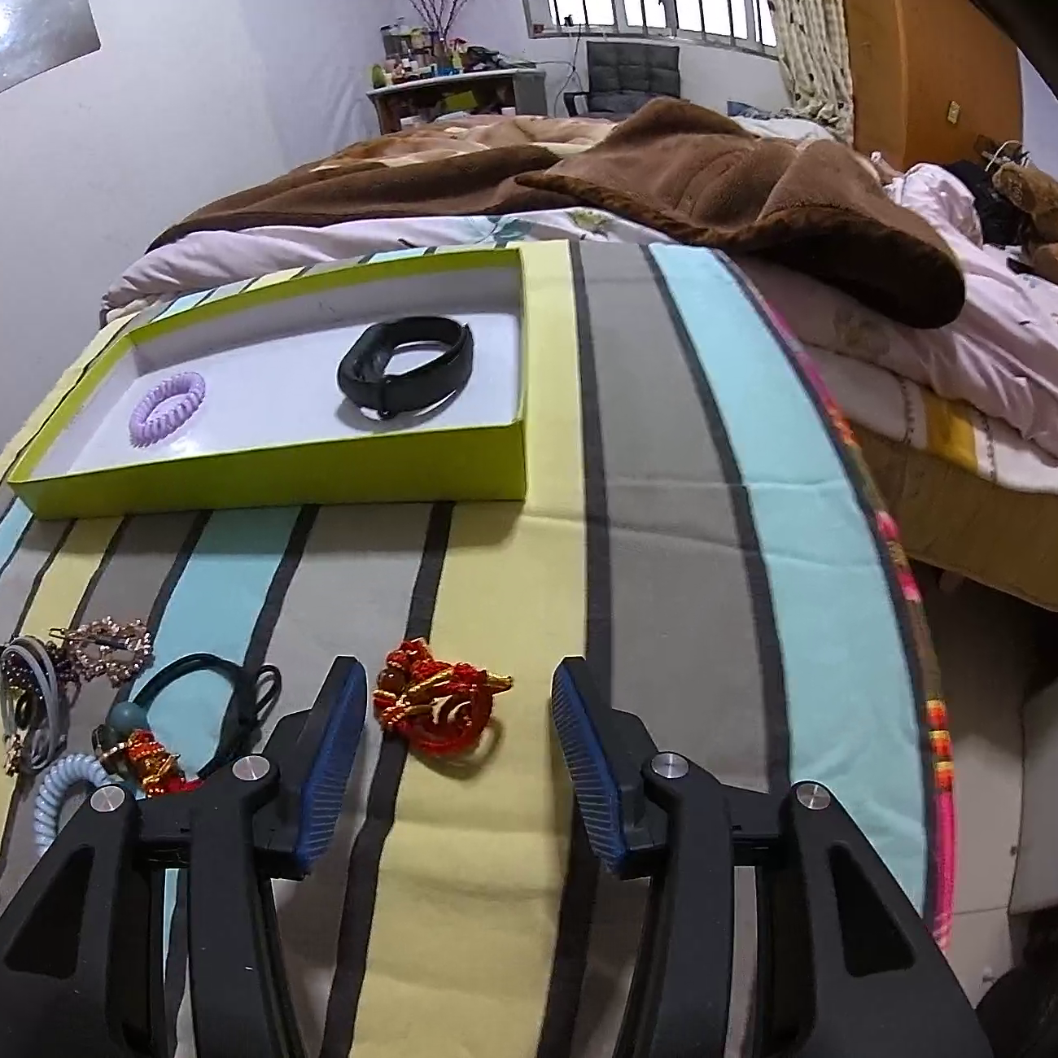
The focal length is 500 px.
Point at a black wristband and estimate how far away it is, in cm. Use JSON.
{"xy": [366, 383], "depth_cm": 19.3}
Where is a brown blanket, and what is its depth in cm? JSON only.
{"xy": [678, 167], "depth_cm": 42.2}
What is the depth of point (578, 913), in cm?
9.1
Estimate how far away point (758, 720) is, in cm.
11.0
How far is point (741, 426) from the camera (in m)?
0.171
